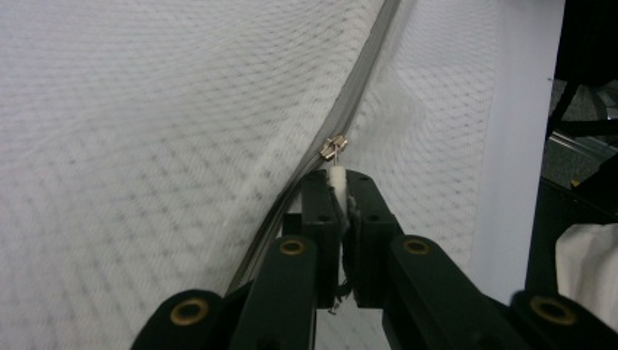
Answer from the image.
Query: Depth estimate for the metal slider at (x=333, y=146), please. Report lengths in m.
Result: 0.135 metres
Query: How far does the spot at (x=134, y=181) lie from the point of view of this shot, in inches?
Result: 5.5 inches
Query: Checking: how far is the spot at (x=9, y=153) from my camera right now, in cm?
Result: 14.0 centimetres
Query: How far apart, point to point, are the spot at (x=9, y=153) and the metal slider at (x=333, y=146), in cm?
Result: 14.4 centimetres
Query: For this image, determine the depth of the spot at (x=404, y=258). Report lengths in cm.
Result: 6.8 centimetres
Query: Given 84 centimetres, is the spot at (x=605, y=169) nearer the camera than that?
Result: yes
